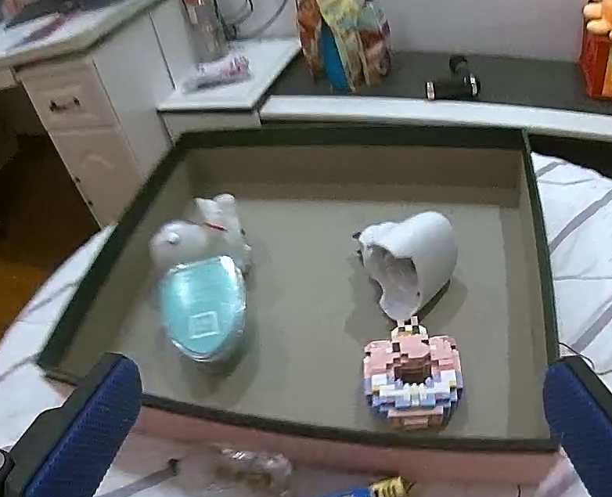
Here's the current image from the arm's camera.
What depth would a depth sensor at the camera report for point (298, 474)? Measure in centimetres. approx. 23.6 cm
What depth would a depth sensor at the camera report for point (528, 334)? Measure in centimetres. approx. 26.4 cm
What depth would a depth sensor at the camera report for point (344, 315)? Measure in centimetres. approx. 30.3 cm
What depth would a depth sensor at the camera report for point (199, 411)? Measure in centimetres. approx. 21.7 cm
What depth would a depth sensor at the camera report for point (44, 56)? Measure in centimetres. approx. 100.5 cm
